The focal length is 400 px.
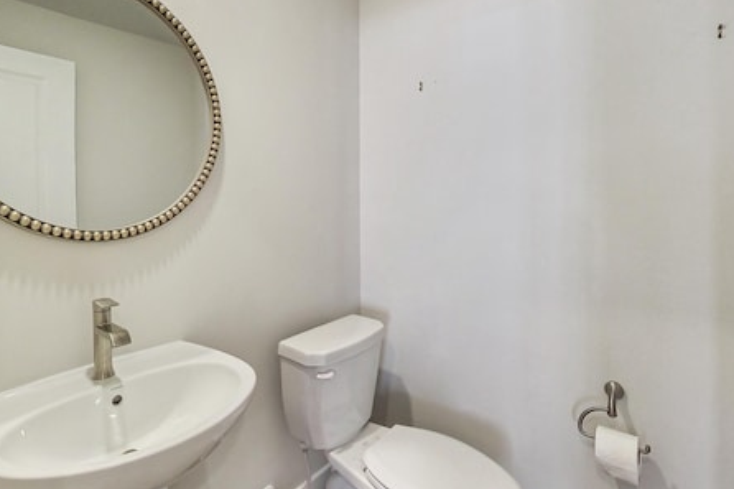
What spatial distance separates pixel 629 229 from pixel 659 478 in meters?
0.74

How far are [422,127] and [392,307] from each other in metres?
0.76

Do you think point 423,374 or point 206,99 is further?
point 423,374

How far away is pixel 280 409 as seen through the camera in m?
1.51

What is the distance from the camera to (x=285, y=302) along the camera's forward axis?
1513 mm

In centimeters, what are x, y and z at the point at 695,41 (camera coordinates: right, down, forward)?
(91, -56, 106)

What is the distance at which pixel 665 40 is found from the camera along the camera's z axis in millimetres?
1100

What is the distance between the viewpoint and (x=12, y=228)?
92cm

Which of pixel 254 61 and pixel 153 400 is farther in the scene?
pixel 254 61

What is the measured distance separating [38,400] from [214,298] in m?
0.48

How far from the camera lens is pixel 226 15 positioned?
4.20ft

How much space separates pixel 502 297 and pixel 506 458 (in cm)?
59

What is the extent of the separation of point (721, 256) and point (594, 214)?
13.1 inches

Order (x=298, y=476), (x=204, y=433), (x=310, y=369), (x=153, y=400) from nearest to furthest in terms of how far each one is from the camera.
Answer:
(x=204, y=433)
(x=153, y=400)
(x=310, y=369)
(x=298, y=476)

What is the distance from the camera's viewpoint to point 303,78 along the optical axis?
1527 millimetres

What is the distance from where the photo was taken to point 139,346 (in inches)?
44.4

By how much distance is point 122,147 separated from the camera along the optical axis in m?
1.10

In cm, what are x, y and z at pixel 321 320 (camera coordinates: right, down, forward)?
(-18, 31, 166)

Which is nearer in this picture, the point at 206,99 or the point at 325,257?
the point at 206,99

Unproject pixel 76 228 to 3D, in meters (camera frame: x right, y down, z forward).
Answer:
(-0.70, -0.04, 1.01)

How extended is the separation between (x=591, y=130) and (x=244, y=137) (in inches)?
44.0

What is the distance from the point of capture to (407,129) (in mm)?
1634

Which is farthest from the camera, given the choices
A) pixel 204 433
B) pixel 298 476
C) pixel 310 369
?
pixel 298 476
